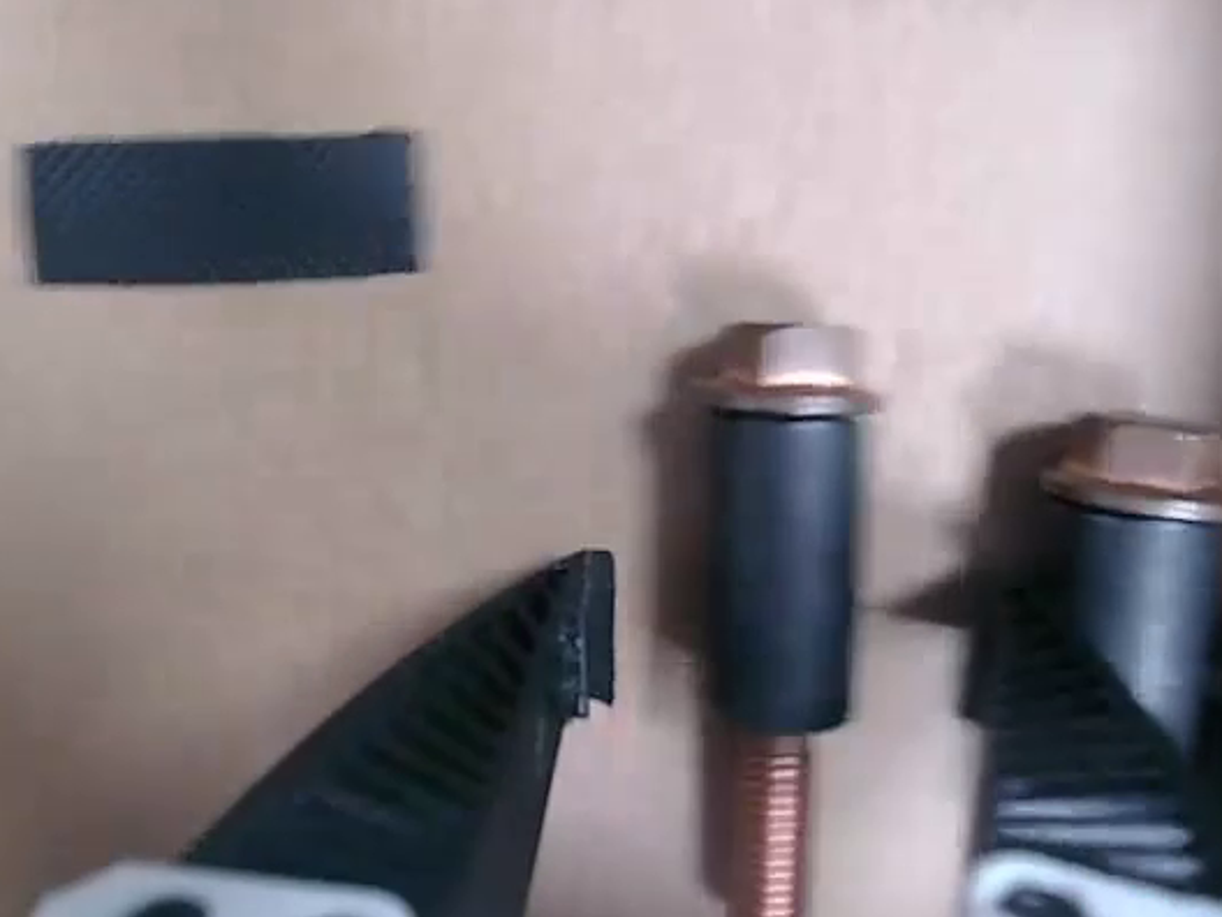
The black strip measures 1.8 centimeters across.
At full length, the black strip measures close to 4.9 centimeters.
